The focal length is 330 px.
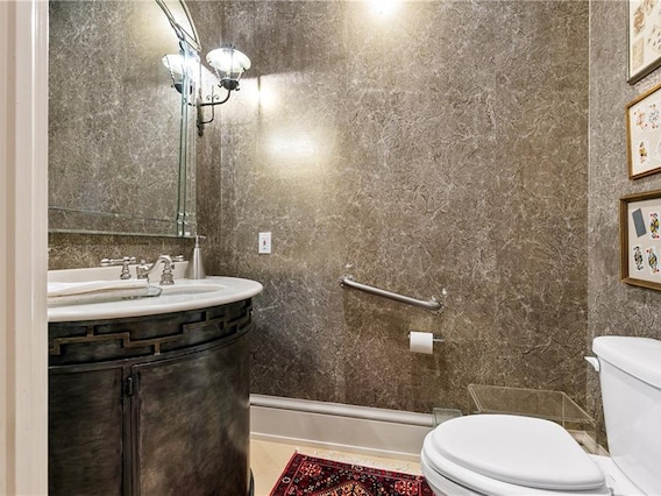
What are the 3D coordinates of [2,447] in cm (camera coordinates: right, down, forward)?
(-43, 26, 42)

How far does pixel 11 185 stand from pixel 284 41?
183 centimetres

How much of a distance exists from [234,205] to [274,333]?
78 centimetres

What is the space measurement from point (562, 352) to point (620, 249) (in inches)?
22.5

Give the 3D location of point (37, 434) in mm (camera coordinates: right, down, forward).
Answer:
(-425, 271, 472)

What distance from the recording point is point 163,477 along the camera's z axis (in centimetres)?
92

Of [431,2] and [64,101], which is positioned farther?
[431,2]

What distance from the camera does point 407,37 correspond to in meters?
1.74

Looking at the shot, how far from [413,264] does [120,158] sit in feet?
4.73

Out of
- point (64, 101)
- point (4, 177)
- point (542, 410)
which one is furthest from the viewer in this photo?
point (542, 410)

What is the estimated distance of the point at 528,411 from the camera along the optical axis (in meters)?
1.56

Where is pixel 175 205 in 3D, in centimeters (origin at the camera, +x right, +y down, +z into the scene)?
(-78, -21, 164)

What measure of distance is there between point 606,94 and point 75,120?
7.14 ft

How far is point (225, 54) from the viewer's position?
170 cm

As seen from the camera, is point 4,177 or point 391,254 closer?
point 4,177

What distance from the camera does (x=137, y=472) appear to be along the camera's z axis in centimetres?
87

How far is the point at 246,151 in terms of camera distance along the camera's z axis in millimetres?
1925

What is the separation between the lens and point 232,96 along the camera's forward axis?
1960 millimetres

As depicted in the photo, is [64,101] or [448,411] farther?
[448,411]

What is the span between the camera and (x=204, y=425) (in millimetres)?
1036

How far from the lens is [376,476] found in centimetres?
156

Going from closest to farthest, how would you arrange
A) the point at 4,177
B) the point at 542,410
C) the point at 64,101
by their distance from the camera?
the point at 4,177, the point at 64,101, the point at 542,410

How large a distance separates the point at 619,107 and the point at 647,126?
0.72ft
